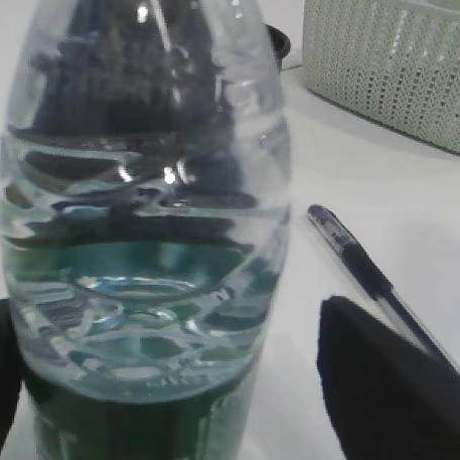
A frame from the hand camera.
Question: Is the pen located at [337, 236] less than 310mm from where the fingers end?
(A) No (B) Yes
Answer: B

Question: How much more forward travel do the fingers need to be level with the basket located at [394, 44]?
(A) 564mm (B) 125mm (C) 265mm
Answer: C

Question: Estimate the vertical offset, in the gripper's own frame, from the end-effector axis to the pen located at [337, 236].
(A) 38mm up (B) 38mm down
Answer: B

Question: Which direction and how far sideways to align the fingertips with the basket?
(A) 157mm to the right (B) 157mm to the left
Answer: A

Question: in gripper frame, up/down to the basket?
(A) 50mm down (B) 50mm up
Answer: B

